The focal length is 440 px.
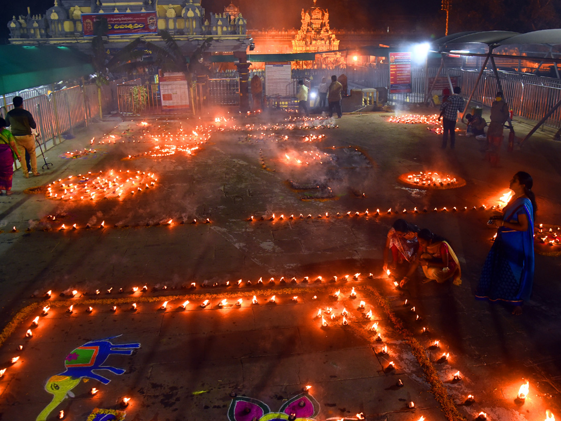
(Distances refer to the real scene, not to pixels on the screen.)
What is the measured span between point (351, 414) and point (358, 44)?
59.6 m

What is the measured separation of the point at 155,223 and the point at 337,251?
3610 mm

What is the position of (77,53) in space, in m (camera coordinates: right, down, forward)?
(-9.67, -7.46, 20.92)

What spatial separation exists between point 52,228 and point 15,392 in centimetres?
463

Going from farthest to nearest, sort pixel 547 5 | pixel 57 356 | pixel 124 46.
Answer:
1. pixel 547 5
2. pixel 124 46
3. pixel 57 356

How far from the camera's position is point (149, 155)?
13.9 meters

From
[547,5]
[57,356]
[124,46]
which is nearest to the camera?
[57,356]

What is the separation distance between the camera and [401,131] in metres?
17.3

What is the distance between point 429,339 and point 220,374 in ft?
7.99

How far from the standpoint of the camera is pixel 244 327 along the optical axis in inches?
212

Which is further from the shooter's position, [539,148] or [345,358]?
[539,148]

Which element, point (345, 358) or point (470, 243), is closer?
point (345, 358)

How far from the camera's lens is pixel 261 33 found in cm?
5700

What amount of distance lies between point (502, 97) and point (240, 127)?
9987 mm

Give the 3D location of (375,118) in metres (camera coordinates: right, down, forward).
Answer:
(4.38, -4.24, 20.30)

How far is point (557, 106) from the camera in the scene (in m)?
13.8

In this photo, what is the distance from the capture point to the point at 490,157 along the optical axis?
12.7 m

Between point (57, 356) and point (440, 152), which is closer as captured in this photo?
point (57, 356)

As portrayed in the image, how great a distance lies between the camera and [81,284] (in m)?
6.41

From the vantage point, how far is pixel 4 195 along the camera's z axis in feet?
33.5

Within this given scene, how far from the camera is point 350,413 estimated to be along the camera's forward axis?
4078 millimetres

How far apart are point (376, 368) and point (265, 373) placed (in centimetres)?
117

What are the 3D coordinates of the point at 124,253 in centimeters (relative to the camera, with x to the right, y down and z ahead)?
(-262, 73, 736)
